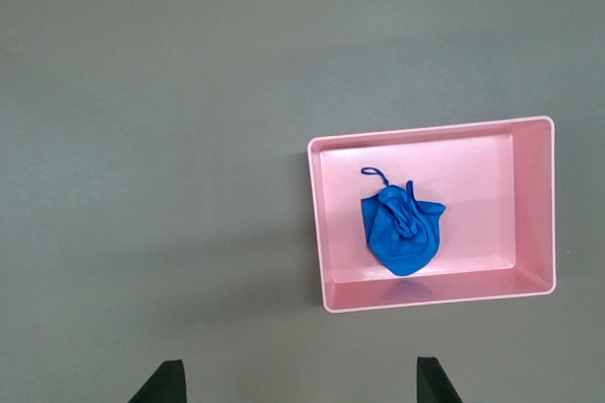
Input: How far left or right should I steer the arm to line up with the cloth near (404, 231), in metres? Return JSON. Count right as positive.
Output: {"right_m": 0.13}
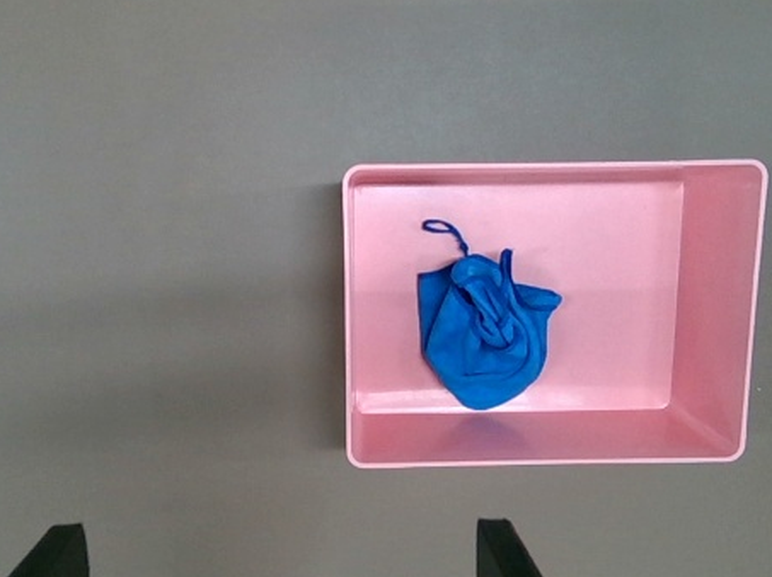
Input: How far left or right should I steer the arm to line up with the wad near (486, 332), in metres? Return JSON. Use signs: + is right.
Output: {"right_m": 0.15}
